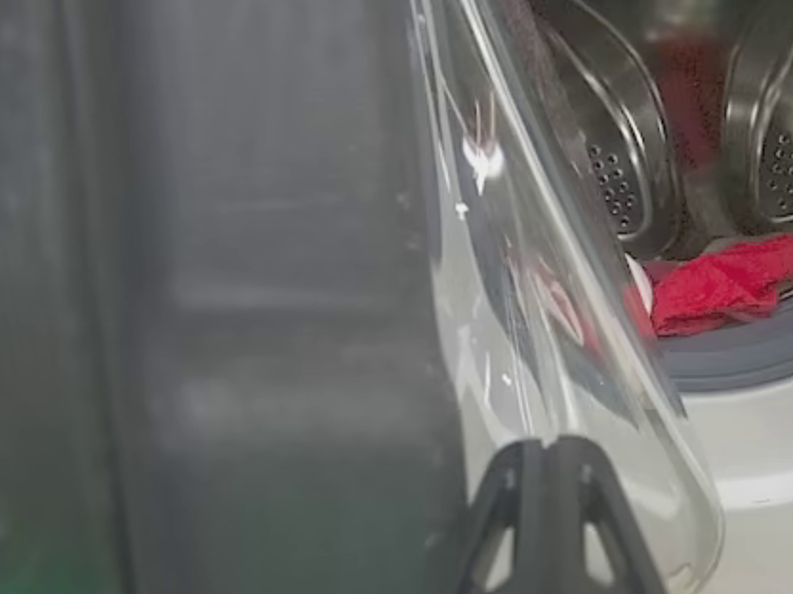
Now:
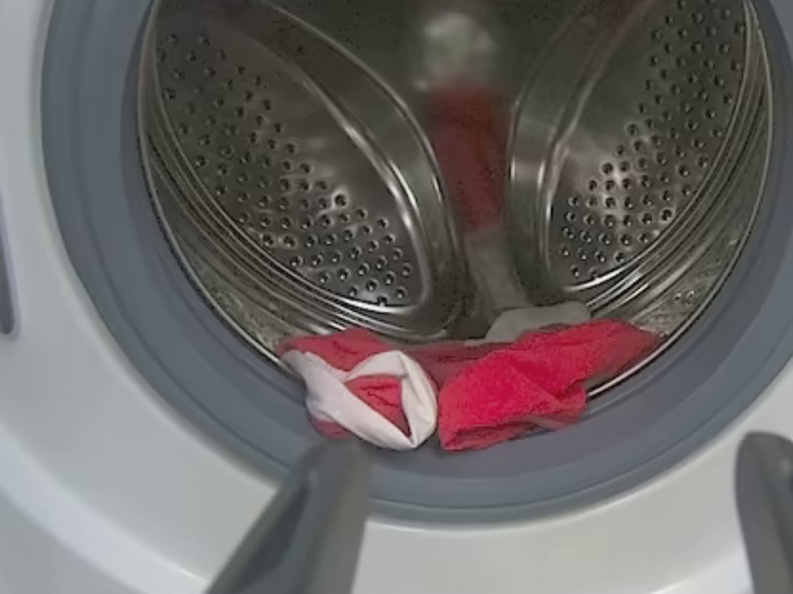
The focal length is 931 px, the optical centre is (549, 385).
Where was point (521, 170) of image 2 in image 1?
[735, 110]
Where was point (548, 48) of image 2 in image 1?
[764, 0]
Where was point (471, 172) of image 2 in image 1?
[692, 114]
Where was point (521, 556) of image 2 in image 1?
[716, 421]
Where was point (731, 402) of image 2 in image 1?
out of view
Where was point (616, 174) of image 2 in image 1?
out of view
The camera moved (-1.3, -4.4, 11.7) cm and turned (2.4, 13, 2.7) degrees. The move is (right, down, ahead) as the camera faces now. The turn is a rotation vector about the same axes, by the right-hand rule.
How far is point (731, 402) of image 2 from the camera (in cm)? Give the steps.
In image 1: out of view, so can't triangulate
Depth ≈ 45.2 cm
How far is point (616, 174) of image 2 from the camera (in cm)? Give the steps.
In image 1: out of view, so can't triangulate
Depth ≈ 77.1 cm
